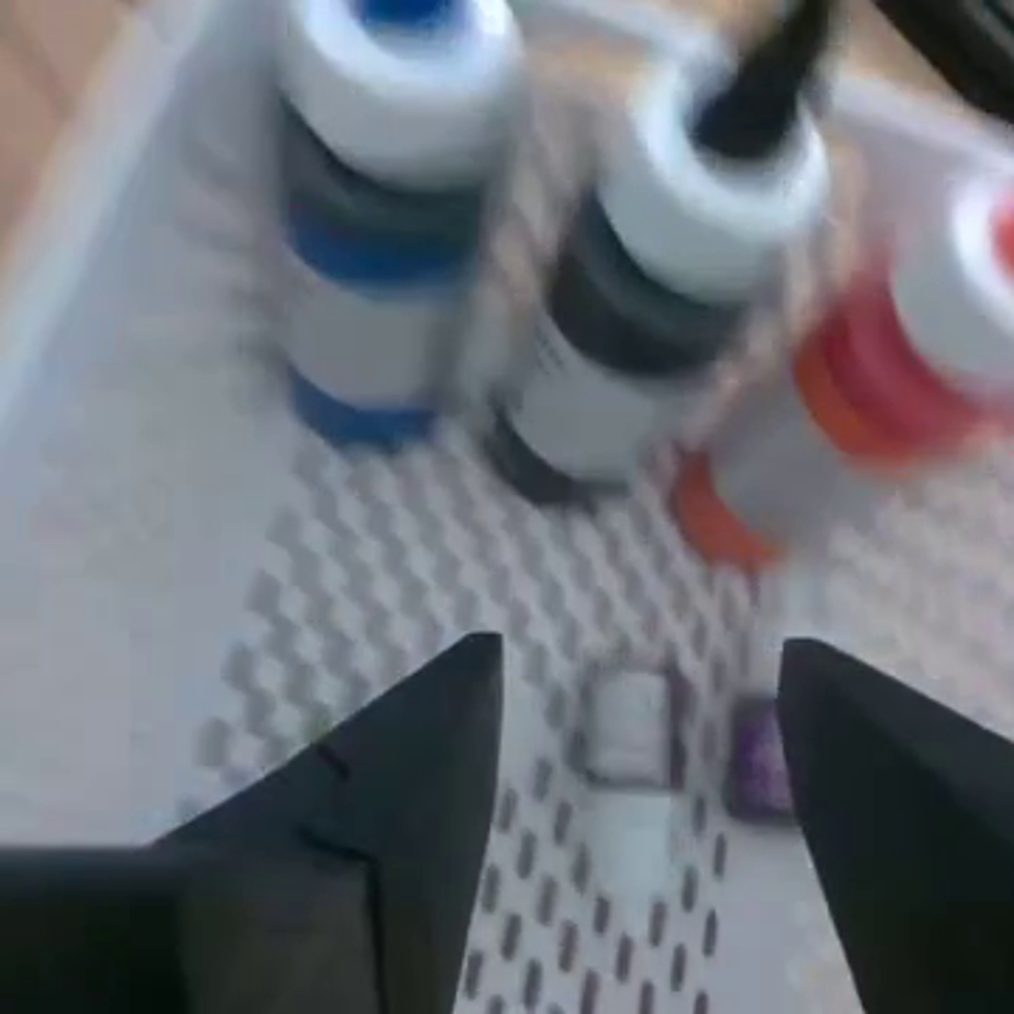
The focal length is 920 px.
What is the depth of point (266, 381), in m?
0.20
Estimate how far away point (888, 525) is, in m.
0.22
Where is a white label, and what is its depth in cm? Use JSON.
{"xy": [590, 412], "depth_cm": 15.7}
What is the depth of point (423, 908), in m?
0.07
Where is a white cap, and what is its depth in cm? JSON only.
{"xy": [407, 97], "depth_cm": 10.8}
